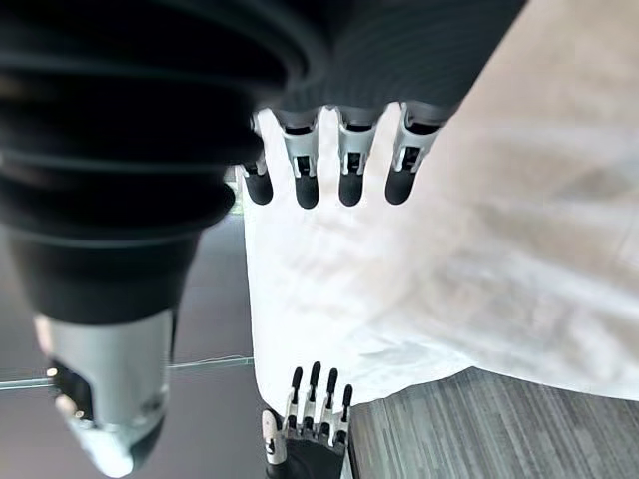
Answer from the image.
What's the distance from my viewpoint to point (402, 151)?
1) 8.1 cm 2) 14.1 cm
-> 2
Depth to point (376, 277), please.
1) 65.4 cm 2) 33.8 cm 3) 9.0 cm 4) 17.5 cm
-> 2
Point (624, 54) — depth?
1) 38.8 cm 2) 73.0 cm 3) 20.6 cm 4) 137.2 cm
-> 3
I need to know which is nearer the camera, point (225, 195) or point (321, 323).
1) point (225, 195) 2) point (321, 323)
-> 1
How far is point (437, 93) from me, looking through this camera?
1) 8.6 cm 2) 50.2 cm 3) 15.5 cm 4) 27.9 cm
-> 1
How far is point (569, 20) from me, looking through this camera?
1) 40.9 cm 2) 22.4 cm
-> 2
